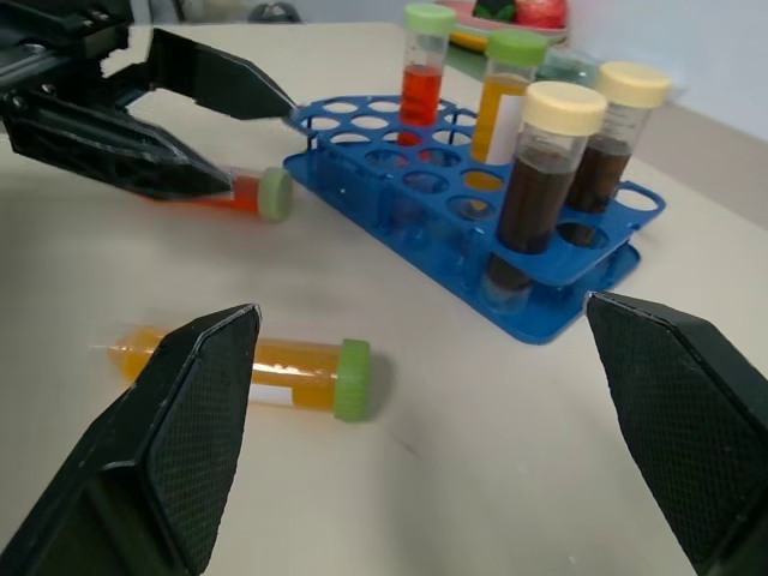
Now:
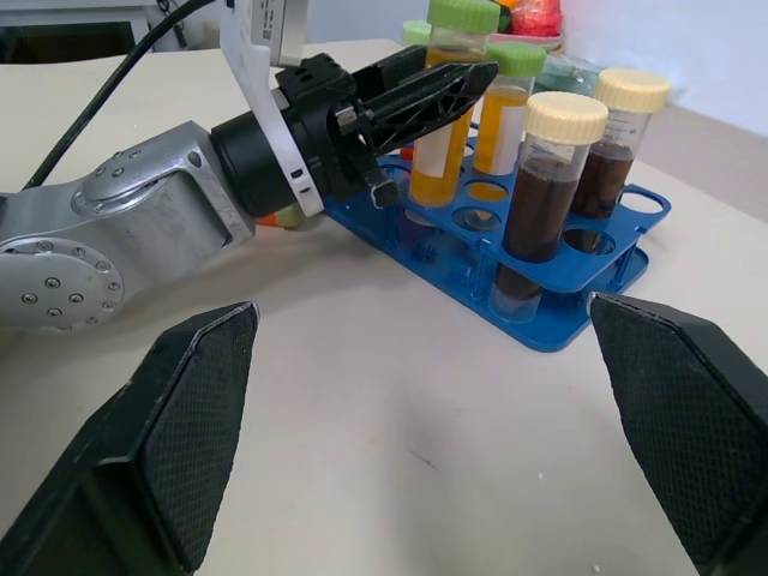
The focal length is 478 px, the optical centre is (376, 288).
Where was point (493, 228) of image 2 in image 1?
[487, 218]
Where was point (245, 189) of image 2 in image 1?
moved
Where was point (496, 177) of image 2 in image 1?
[492, 166]
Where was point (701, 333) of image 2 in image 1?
on the gripper
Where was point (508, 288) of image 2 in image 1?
[499, 279]
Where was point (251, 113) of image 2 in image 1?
moved
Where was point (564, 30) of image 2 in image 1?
[569, 23]
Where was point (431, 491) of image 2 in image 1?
[412, 478]
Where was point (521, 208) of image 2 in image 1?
[515, 198]
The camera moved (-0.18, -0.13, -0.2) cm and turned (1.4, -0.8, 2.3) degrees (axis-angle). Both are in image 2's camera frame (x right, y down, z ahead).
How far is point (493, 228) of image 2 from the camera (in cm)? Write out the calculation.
In image 1: (487, 218)
Lens distortion: small
With the camera's turn undone = (487, 218) rotated by (-1.4, 0.8, -2.3) degrees = (491, 225)
Parallax in y = 225 - 228 = -3 px, too small to triangulate
Depth by eye ≈ 26.3 cm
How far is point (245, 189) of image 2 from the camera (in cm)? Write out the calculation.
In image 1: it moved, so can't triangulate
Depth by eye ≈ 22.0 cm
